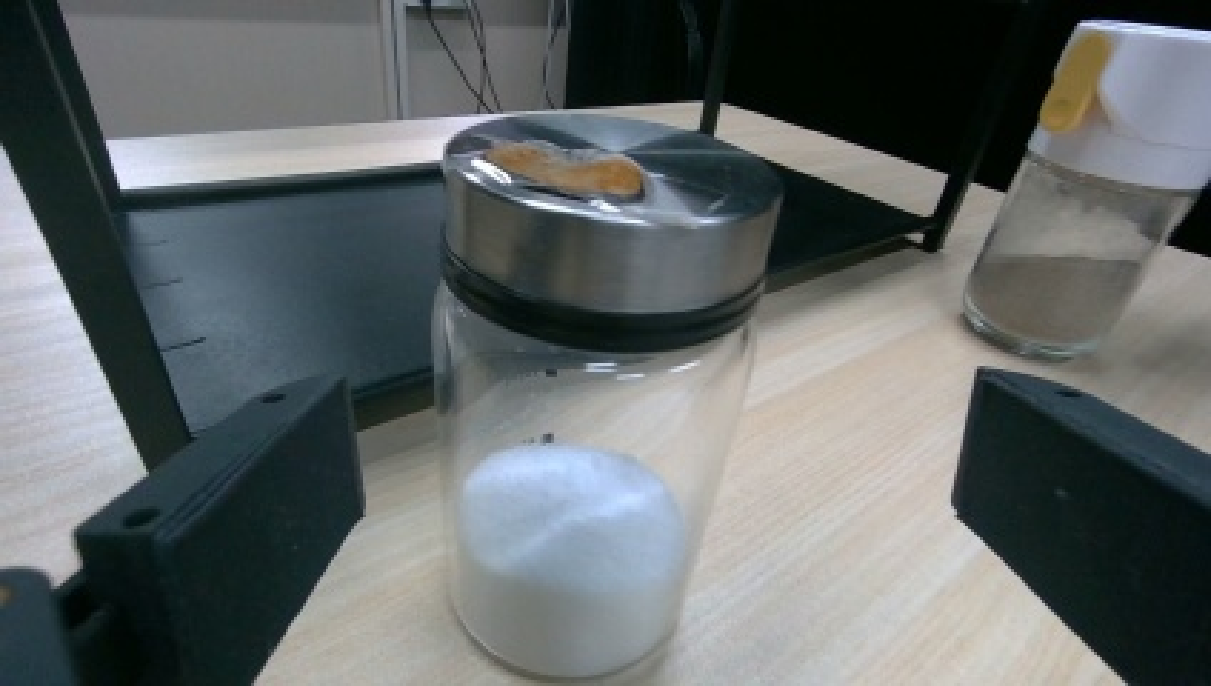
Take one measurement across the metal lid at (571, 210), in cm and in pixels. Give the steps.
Physical size ≈ 4.8 cm
Edges: (447, 195), (770, 236)
Apparent size = √((770 - 447)² + (236 - 195)²) = 326 px
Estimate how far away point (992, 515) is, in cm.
8.5
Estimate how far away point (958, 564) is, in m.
0.175
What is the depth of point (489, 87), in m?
1.684
